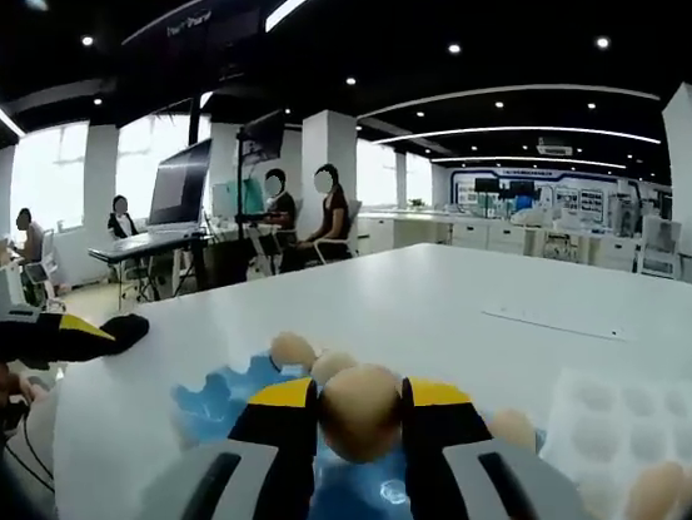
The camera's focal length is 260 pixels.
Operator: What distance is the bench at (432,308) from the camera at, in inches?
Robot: Approximately 16.7 inches
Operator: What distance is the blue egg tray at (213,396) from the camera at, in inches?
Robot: Approximately 7.0 inches
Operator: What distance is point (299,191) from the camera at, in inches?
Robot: Approximately 216.1 inches
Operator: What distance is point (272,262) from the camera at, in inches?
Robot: Approximately 93.0 inches
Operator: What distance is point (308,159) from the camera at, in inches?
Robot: Approximately 184.6 inches
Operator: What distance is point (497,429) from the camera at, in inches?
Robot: Approximately 4.4 inches
